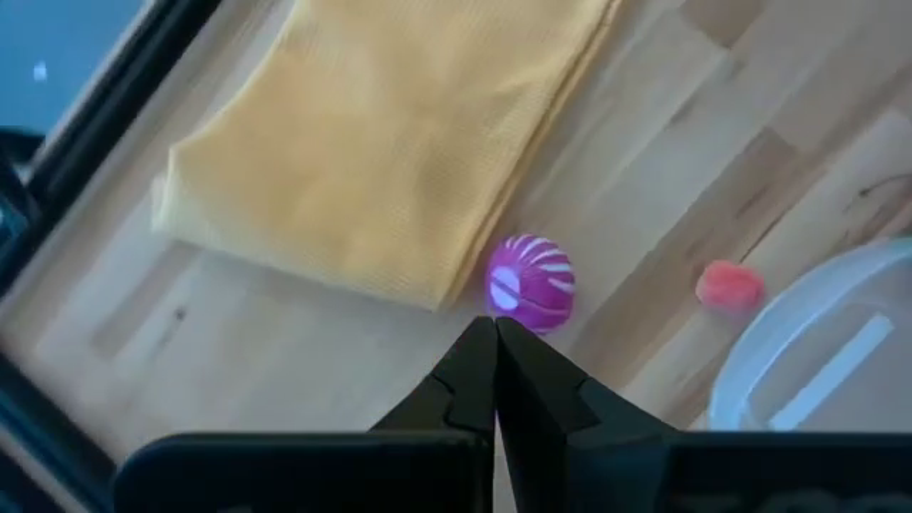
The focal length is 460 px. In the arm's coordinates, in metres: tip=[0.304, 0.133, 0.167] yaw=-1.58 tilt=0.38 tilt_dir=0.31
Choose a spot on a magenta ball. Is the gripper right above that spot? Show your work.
Magenta ball: pixel (530, 280)
Where the gripper would land: (512, 299)
Gap right in the image ≈ 0.010 m
Gap up in the image ≈ 0.011 m
Image right, in the arm's axes = (cos(yaw), sin(yaw)) = (cos(-1.58), sin(-1.58)) = (-0.009, -1.000)
Image up, in the arm's axes = (-sin(yaw), cos(yaw)) = (1.000, -0.009)
Move = gap right × image right + gap up × image up = 0.010 × (-0.009, -1.000) + 0.011 × (1.000, -0.009) = (0.011, -0.010) m
Goal = tip + move = (0.304, 0.133) + (0.011, -0.010) = (0.315, 0.123) m
Distance to move = √(0.011² + (-0.010)²) = 0.015 m
Lined up (within 0.02 m)? 0.015 < 0.02, so yes
